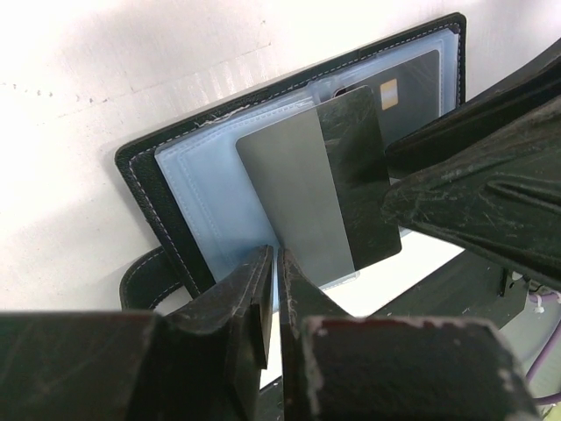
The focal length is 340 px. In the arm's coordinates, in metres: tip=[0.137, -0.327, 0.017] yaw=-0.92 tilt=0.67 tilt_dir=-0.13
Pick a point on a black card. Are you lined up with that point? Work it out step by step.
Black card: at (316, 168)
Going straight down, the gripper lands at: (268, 245)
Gap right in the image ≈ 0.016 m
Gap up in the image ≈ 0.036 m
Image right, in the arm's axes = (cos(yaw), sin(yaw)) = (cos(-0.92), sin(-0.92)) = (0.606, -0.796)
Image up, in the arm's axes = (-sin(yaw), cos(yaw)) = (0.796, 0.606)
Move = gap right × image right + gap up × image up = 0.016 × (0.606, -0.796) + 0.036 × (0.796, 0.606) = (0.038, 0.009) m
New position = tip + move = (0.137, -0.327) + (0.038, 0.009) = (0.175, -0.318) m
Length of the move = √(0.038² + 0.009²) = 0.039 m
Lined up (within 0.02 m)? 0.039 ≥ 0.02, so no
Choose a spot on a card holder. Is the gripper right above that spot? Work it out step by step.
Card holder: at (135, 160)
Going straight down, the gripper lands at: (268, 245)
Gap right in the image ≈ -0.048 m
Gap up in the image ≈ 0.047 m
Image right, in the arm's axes = (cos(yaw), sin(yaw)) = (cos(-0.92), sin(-0.92)) = (0.606, -0.796)
Image up, in the arm's axes = (-sin(yaw), cos(yaw)) = (0.796, 0.606)
Move = gap right × image right + gap up × image up = -0.048 × (0.606, -0.796) + 0.047 × (0.796, 0.606) = (0.008, 0.067) m
New position = tip + move = (0.137, -0.327) + (0.008, 0.067) = (0.145, -0.260) m
Length of the move = √(0.008² + 0.067²) = 0.067 m
Lined up (within 0.02 m)? 0.067 ≥ 0.02, so no
